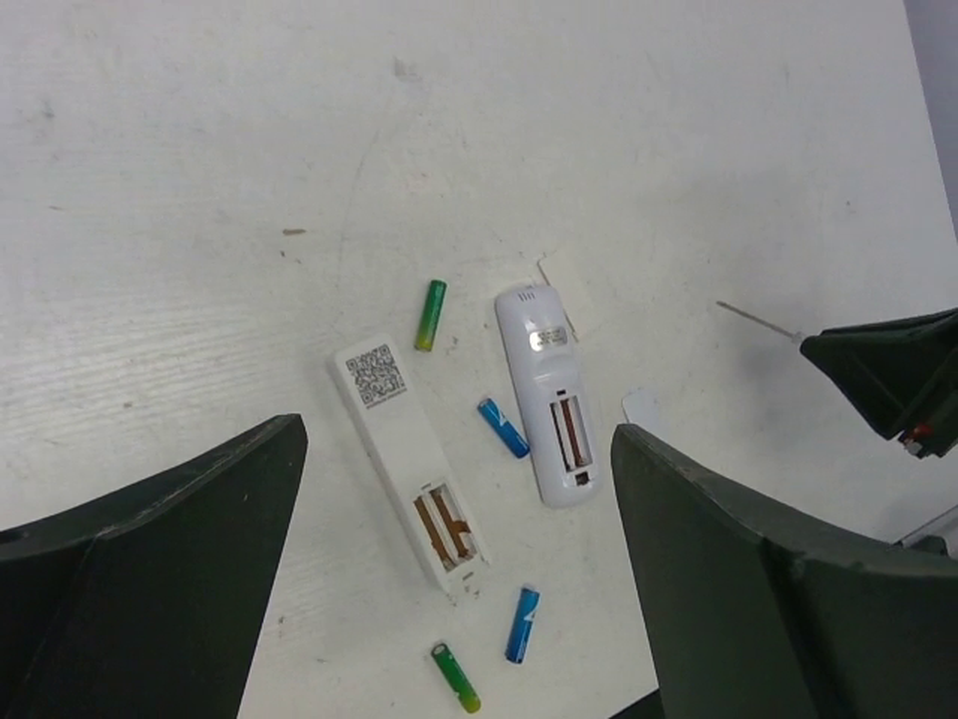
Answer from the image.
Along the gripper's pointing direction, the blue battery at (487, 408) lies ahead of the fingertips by 0.129m.
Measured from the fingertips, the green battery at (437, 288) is 0.215m away.
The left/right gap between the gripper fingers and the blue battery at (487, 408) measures 0.010m to the right.
